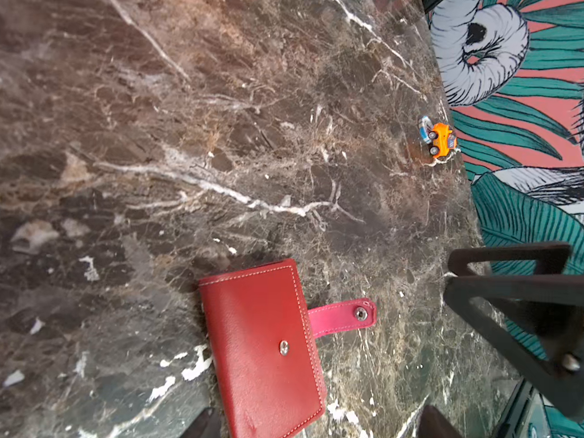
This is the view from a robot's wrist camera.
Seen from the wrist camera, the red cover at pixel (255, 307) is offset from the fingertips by 0.040 m to the left.
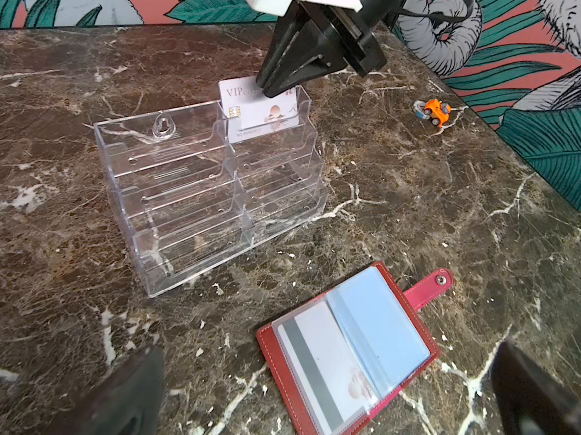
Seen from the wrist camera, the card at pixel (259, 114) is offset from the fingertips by 0.068 m to the left.
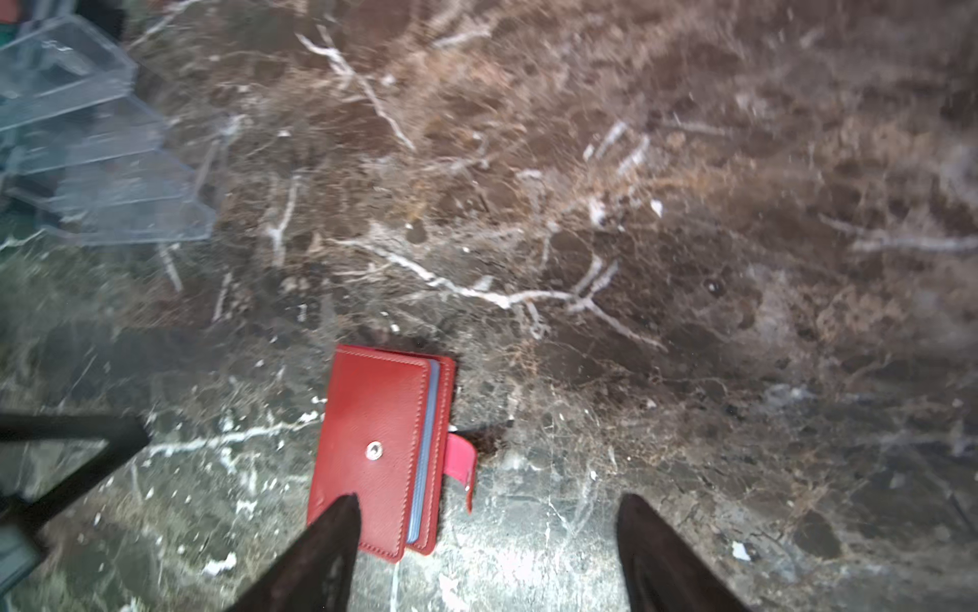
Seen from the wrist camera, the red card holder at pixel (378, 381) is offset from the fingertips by 0.065 m to the left.
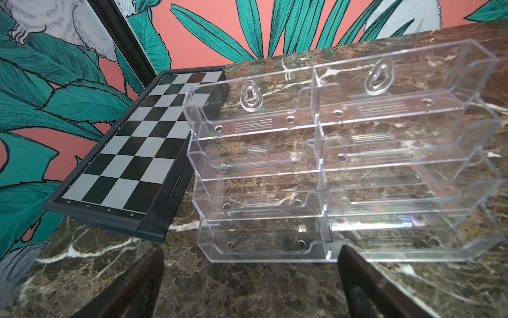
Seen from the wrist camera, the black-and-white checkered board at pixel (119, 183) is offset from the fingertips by 0.132 m to the left.
